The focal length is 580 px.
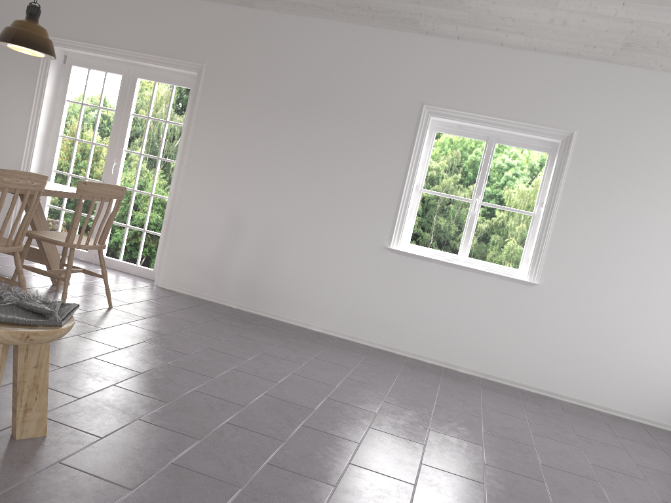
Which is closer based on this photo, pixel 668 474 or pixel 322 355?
pixel 668 474

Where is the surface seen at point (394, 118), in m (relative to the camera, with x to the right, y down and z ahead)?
(0.50, -1.12, 4.88)

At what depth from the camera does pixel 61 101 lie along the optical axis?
5.85 metres

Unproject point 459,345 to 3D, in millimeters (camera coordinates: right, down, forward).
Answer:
(1024, 775, 4792)

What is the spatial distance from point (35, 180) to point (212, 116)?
2208 mm

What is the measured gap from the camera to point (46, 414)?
7.21ft

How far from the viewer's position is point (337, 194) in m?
5.01

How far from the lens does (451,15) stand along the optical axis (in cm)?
457

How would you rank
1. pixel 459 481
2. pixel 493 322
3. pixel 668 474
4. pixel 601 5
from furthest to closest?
1. pixel 493 322
2. pixel 601 5
3. pixel 668 474
4. pixel 459 481

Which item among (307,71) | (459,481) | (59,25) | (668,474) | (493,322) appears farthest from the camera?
(59,25)

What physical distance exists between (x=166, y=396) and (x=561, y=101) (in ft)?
12.0

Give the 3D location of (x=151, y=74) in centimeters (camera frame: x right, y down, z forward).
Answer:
(-177, -171, 561)

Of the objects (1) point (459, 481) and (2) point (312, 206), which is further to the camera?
(2) point (312, 206)

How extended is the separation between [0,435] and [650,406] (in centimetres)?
436

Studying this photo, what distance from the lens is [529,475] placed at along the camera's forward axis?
9.57ft

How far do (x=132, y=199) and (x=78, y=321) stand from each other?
218 centimetres

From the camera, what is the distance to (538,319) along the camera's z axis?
183 inches

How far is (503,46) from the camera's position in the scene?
4.64m

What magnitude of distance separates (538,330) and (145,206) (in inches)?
149

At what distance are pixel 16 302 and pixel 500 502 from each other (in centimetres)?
214

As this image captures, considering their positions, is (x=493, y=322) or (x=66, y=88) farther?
(x=66, y=88)

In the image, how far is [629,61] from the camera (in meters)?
4.41

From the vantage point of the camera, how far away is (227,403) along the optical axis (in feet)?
9.68
